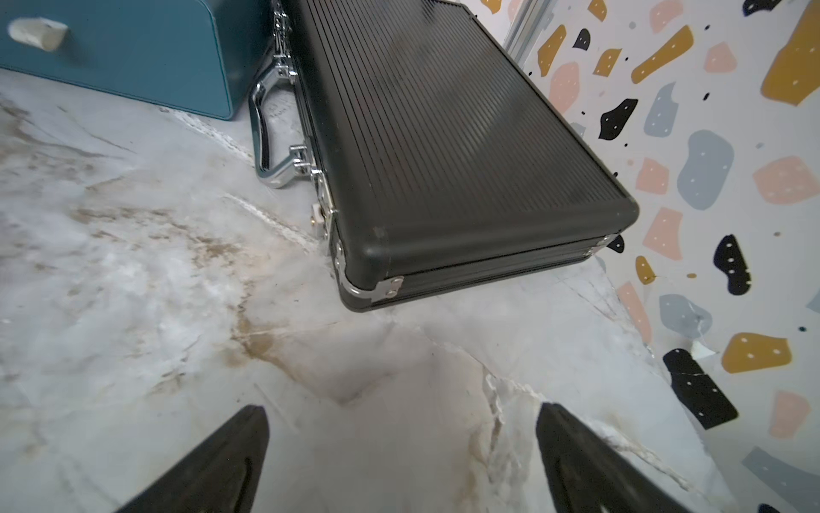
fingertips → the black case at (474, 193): 0.108 m.
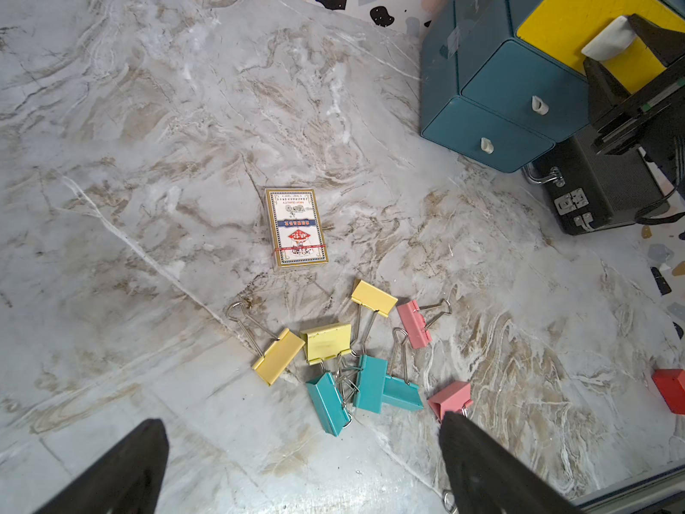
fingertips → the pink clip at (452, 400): 0.297 m.
